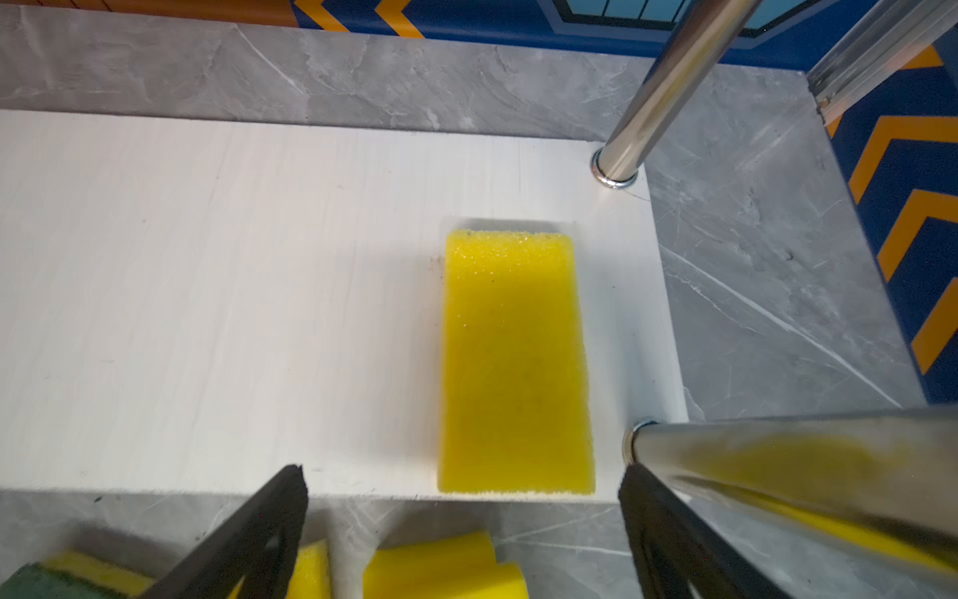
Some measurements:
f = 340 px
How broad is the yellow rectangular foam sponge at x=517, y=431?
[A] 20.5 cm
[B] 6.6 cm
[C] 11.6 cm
B
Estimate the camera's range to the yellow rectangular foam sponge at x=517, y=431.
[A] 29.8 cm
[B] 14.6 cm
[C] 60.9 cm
B
